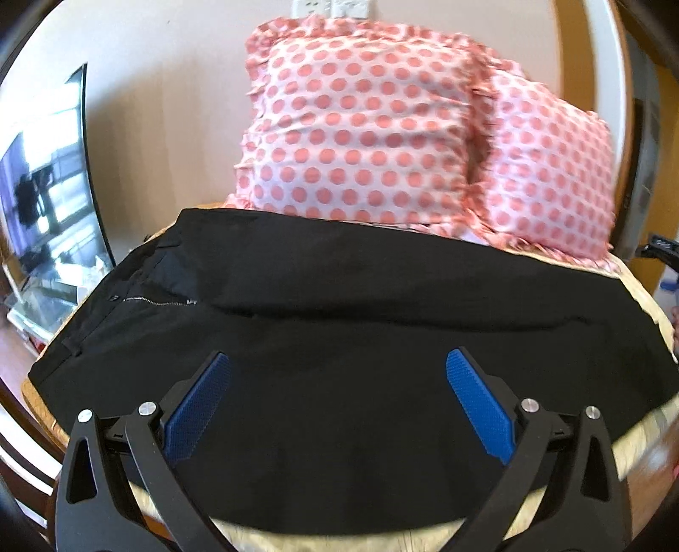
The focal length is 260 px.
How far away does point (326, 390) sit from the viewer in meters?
0.187

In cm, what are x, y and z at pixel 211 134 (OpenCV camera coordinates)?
(-31.1, -34.8, 52.0)

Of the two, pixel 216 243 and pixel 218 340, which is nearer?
pixel 218 340

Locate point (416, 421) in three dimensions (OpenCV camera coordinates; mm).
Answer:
(56, 105, 164)

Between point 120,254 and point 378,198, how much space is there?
91.4cm

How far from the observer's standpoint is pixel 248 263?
0.316 metres

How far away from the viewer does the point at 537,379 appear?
0.183m

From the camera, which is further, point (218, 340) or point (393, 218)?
point (393, 218)

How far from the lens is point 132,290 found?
0.264m

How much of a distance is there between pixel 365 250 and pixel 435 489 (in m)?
0.289

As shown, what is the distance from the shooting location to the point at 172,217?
0.643 m

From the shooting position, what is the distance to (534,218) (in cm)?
40.0

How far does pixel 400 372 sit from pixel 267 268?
191 millimetres

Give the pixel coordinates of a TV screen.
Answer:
(47, 191)

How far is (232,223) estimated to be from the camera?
1.383 feet

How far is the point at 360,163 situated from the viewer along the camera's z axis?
41.9 centimetres

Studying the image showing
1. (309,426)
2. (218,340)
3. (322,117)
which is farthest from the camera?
(322,117)

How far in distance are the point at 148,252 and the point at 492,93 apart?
0.723 meters
